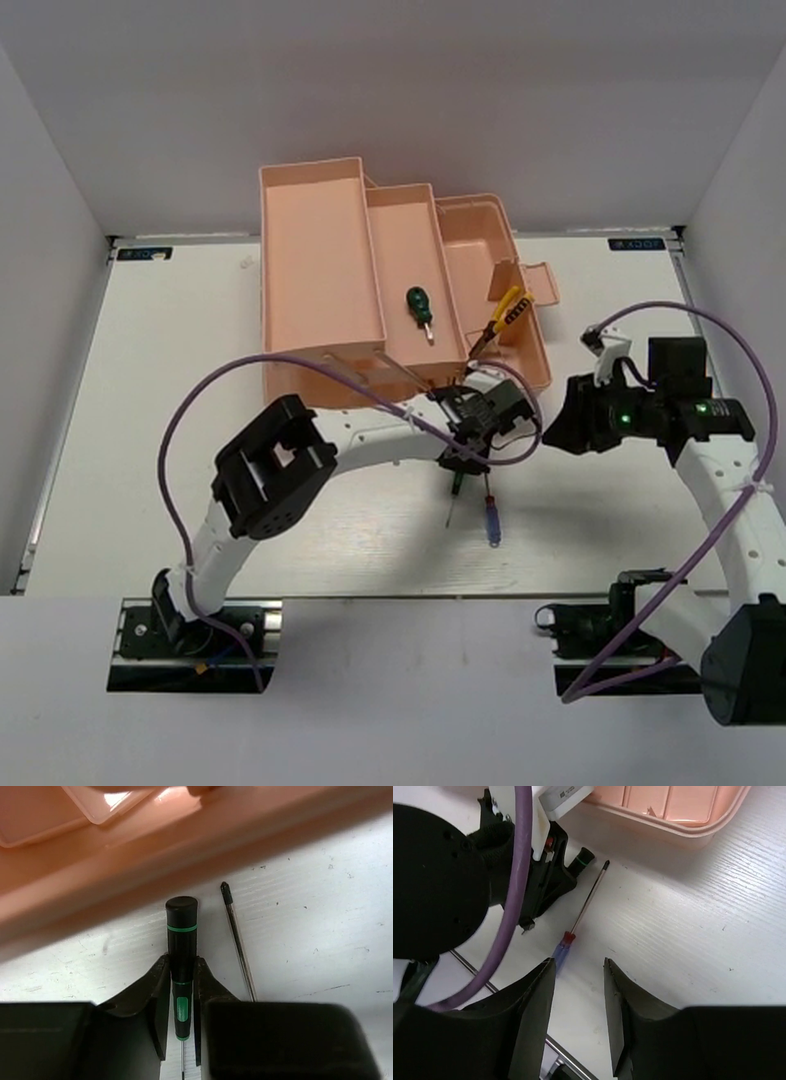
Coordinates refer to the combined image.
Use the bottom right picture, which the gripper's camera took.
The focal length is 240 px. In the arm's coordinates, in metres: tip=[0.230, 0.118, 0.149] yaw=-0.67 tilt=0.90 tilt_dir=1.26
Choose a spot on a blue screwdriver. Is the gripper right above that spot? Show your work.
Blue screwdriver: at (560, 951)
Going straight down, the gripper lands at: (633, 944)
Gap right in the picture ≈ -0.091 m
Gap up in the picture ≈ -0.012 m
Picture right, in the arm's axes = (cos(yaw), sin(yaw)) = (cos(-0.67), sin(-0.67)) = (0.784, -0.621)
Picture up, in the arm's axes = (-sin(yaw), cos(yaw)) = (0.621, 0.784)
Move = gap right × picture right + gap up × picture up = -0.091 × (0.784, -0.621) + (-0.012) × (0.621, 0.784) = (-0.079, 0.047) m
Target = tip + move = (0.230, 0.118) + (-0.079, 0.047) = (0.151, 0.165) m
Length of the move = √((-0.079)² + 0.047²) = 0.092 m
Lined up (within 0.02 m)? 0.092 ≥ 0.02, so no
